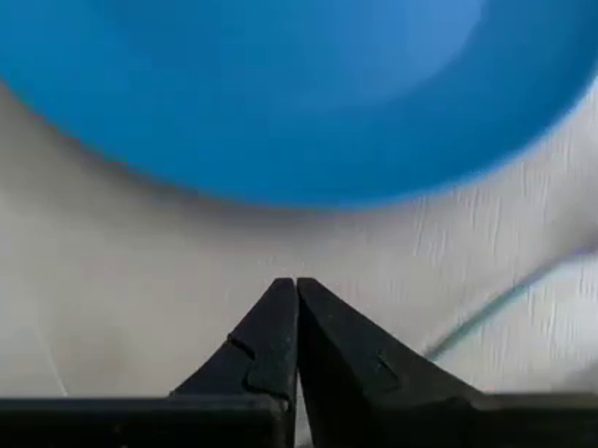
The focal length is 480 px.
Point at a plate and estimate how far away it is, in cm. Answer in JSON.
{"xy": [275, 52], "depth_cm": 16.9}
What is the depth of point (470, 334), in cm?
14.8
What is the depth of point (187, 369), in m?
0.135
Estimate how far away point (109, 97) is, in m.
0.146
